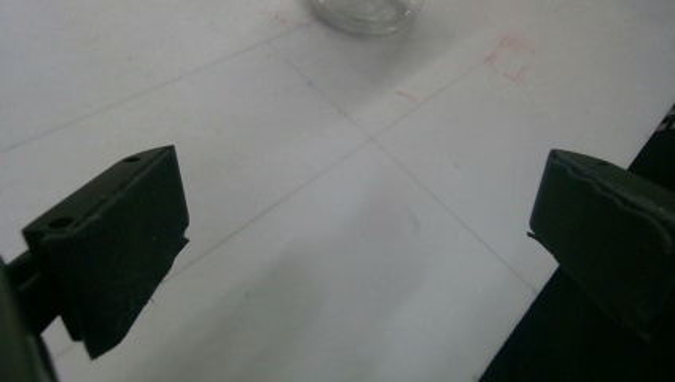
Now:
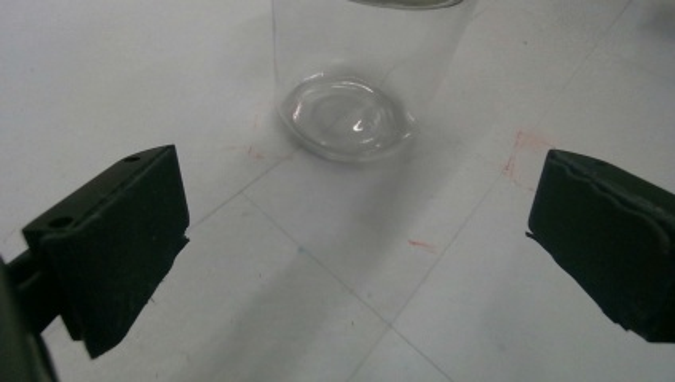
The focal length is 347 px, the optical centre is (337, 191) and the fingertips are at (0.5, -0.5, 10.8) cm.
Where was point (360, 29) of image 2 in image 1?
out of view
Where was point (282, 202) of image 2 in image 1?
[299, 52]
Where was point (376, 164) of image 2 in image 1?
[379, 37]
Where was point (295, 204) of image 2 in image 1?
[309, 55]
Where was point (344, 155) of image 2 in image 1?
[354, 27]
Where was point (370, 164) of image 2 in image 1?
[374, 37]
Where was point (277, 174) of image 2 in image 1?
[297, 35]
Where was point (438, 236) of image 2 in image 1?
[421, 91]
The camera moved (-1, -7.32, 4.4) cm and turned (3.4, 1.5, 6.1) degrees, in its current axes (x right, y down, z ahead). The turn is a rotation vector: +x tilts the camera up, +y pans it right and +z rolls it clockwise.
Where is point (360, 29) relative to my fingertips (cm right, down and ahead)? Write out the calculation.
Match in image 1: out of view, so can't triangulate
Depth ≈ 19.9 cm
Right of the camera = (x - centre x) · depth / focal length = (360 - 337) · 19.9 / 347 = 1.3 cm
Down from the camera = (y - centre y) · depth / focal length = (29 - 191) · 19.9 / 347 = -9.3 cm
From the fingertips = (right, down, depth) - fingertips = (1.3, -9.3, 19.9) - (0.5, -0.5, 10.8) = (0.8, -8.8, 9.1) cm
Between the fingers? no
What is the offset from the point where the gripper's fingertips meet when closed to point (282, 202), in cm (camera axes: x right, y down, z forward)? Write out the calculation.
Match in image 1: (299, 52)
Lens distortion: small
Without the rotation = (299, 52) rotated by (-3.4, -1.5, -6.1) degrees = (277, 80)
Parallax in y = 80 - 202 = -122 px
Pixels from centre = 80 - 191 = -111 px
Depth = (focal length · move down - pixels from centre · move ahead) / parallax = (347 · (-7.32) - (-111) · 4.4) / (-122) = (-2540.04 - (-488.4)) / (-122) = -2051.64 / (-122) = 16.8 cm
Right of the camera = (x - centre x) · depth / focal length = (282 - 337) · 16.8 / 347 = -2.7 cm
Down from the camera = (y - centre y) · depth / focal length = (202 - 191) · 16.8 / 347 = 0.5 cm
From the fingertips = (right, down, depth) - fingertips = (-2.7, 0.5, 16.8) - (0.5, -0.5, 10.8) = (-3.2, 1.0, 6.0) cm
Between the fingers? no
